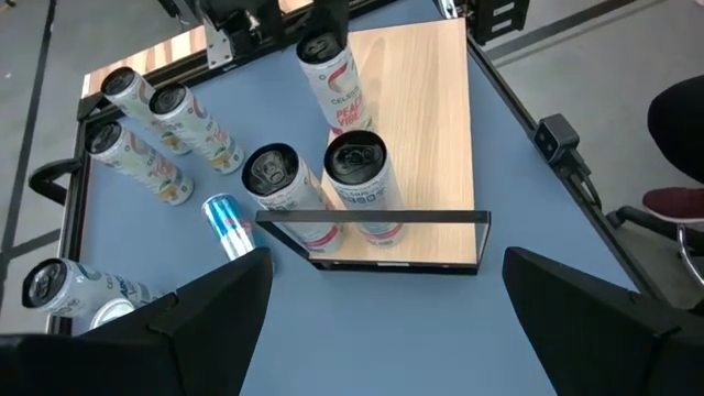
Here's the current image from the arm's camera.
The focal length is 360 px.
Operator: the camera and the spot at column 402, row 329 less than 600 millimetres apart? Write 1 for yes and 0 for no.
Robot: 1
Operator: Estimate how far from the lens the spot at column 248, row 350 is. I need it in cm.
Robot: 9 centimetres
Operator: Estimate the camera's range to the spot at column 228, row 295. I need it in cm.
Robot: 8 centimetres
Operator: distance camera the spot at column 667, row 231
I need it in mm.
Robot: 944 millimetres
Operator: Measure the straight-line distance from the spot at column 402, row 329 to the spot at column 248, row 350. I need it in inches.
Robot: 14 inches
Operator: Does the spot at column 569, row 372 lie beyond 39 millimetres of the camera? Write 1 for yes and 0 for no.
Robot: 1
